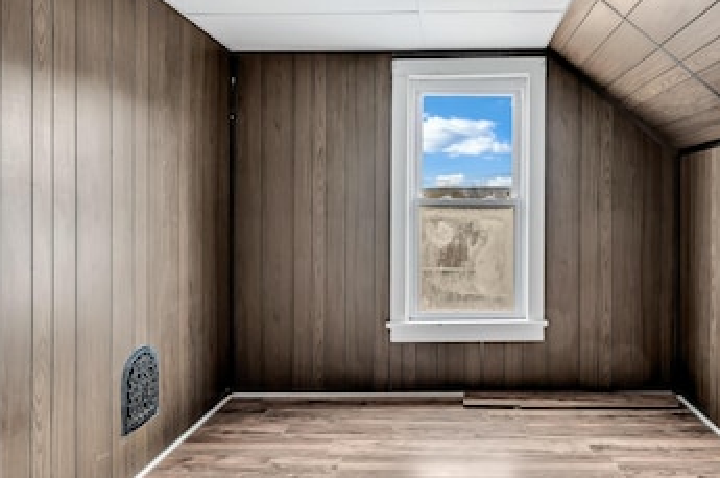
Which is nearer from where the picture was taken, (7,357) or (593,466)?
(7,357)

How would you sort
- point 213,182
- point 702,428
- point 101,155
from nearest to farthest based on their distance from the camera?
point 101,155 < point 702,428 < point 213,182

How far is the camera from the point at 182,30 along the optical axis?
10.8 ft

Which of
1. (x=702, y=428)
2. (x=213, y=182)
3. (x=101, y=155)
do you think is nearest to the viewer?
(x=101, y=155)

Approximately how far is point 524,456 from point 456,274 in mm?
1296

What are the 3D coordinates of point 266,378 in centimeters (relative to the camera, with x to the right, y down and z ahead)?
(-54, 84, 406)

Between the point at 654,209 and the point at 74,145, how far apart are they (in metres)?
3.07

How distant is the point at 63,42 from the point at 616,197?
2.95 metres

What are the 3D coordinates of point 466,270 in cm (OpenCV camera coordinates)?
(67, 19, 397)

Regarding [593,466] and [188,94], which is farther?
[188,94]

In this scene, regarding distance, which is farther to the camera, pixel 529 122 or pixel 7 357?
pixel 529 122

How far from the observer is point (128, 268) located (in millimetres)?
2847

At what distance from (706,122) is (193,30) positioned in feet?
8.74

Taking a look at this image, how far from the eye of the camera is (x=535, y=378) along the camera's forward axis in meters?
3.87

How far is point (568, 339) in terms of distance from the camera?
3.82 m

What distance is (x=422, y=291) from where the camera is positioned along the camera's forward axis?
400cm

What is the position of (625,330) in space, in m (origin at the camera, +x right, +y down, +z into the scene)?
(1.61, 0.56, 3.78)

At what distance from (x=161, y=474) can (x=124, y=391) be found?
43cm

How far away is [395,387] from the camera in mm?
3970

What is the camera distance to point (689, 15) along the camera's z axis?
2231mm

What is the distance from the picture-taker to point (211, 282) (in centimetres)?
379

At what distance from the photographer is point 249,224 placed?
13.2 ft

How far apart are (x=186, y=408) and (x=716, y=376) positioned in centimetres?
274
